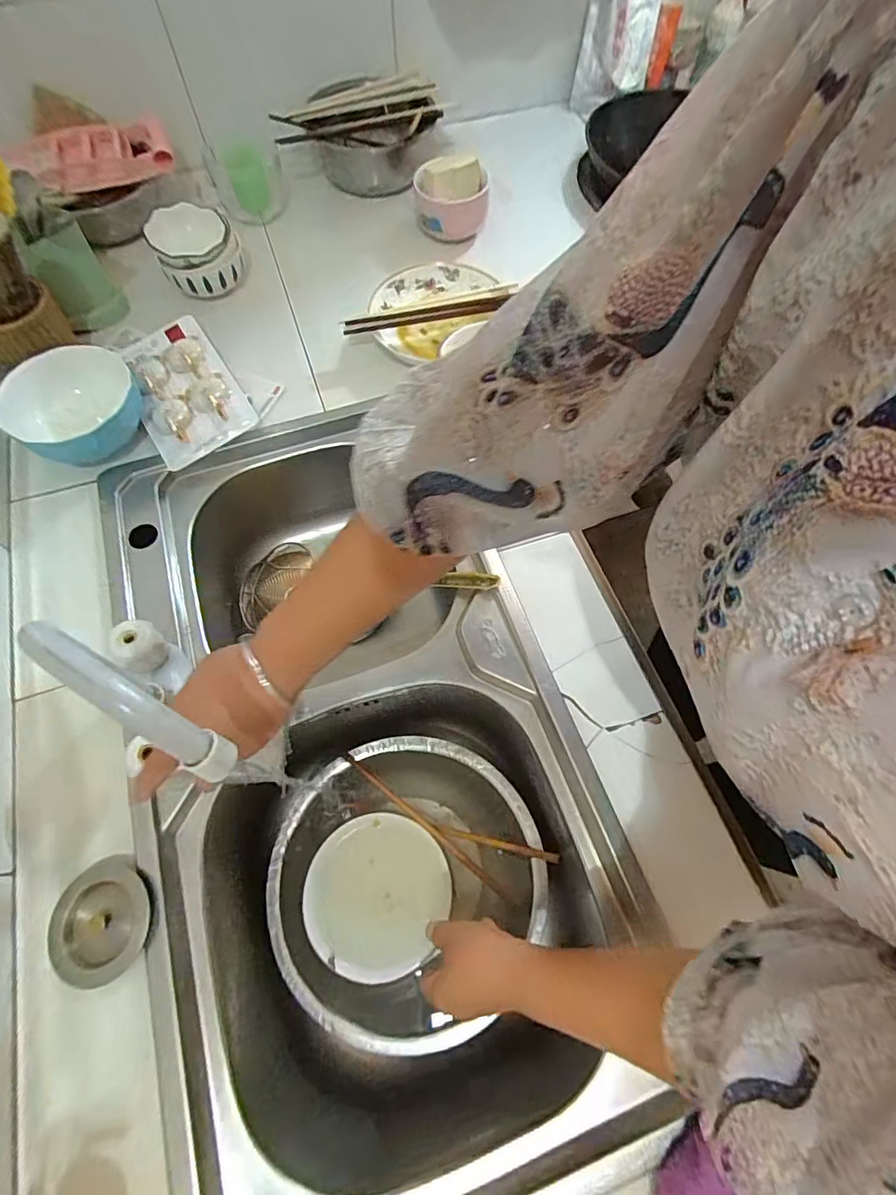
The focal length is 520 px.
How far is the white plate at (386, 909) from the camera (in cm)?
54.2
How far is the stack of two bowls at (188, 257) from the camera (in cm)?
69.9
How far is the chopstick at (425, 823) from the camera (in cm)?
56.6
